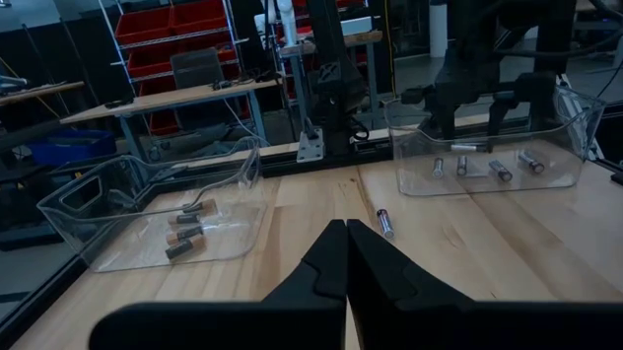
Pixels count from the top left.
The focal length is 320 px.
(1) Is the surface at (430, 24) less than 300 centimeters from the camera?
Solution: No.
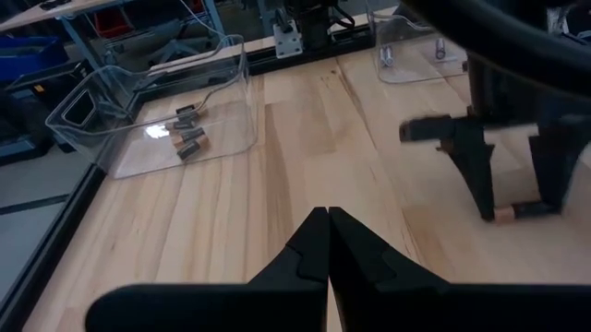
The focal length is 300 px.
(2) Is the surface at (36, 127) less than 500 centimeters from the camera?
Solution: Yes.
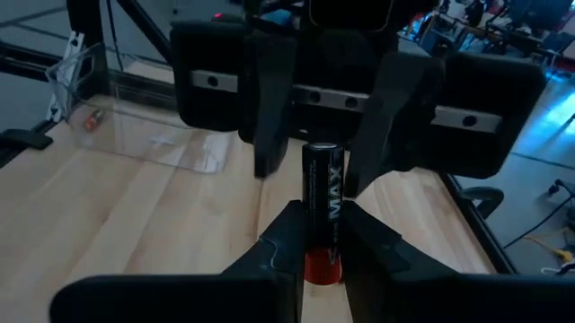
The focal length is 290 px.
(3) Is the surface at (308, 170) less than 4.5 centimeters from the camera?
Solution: No.
